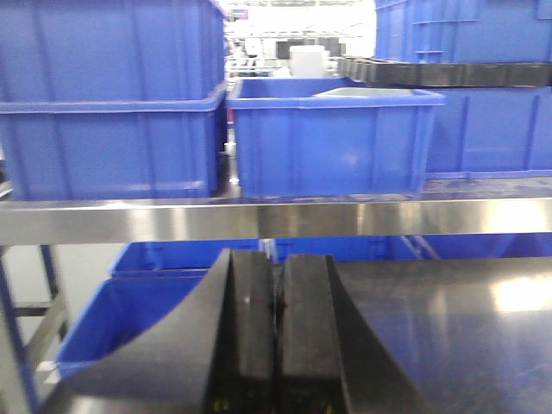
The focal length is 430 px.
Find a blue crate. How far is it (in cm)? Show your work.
Location: (305, 144)
Opposite edges: (236, 137), (429, 137)
Apparent span = 429 - 236 = 193 px
True span ≈ 30.4 cm
Depth = focal length × true span / apparent span = 430 × 30.4 / 193 = 67.7 cm
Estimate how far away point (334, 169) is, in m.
0.685
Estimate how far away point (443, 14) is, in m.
0.855
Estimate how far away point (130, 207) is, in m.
0.687
